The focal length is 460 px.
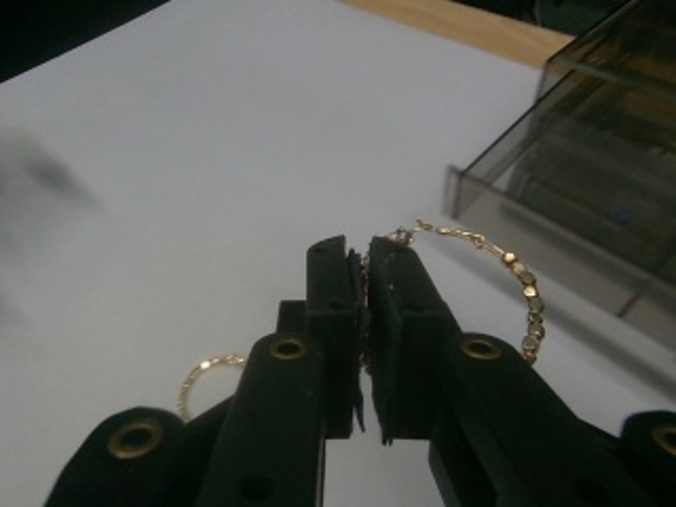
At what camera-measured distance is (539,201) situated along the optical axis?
26.5cm

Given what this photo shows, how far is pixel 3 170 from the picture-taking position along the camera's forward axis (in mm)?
358

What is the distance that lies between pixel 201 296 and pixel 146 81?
0.860ft

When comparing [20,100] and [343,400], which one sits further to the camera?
[20,100]

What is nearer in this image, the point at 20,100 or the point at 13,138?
the point at 13,138

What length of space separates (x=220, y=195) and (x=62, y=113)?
0.205 m

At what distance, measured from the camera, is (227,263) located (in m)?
0.286

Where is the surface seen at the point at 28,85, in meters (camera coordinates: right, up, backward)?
(-0.308, 0.168, -0.437)

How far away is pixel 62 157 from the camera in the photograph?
14.27 inches

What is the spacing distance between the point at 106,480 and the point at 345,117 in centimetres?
34.5

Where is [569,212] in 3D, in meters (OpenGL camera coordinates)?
(0.124, 0.022, -0.254)

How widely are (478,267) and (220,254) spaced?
158mm

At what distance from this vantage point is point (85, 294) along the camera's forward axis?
278 millimetres

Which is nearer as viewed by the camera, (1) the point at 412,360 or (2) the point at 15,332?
(1) the point at 412,360

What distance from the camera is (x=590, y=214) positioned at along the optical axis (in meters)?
0.244

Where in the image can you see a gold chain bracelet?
(531, 292)

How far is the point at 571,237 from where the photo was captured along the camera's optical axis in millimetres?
263

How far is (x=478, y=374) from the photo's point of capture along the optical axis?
66 millimetres
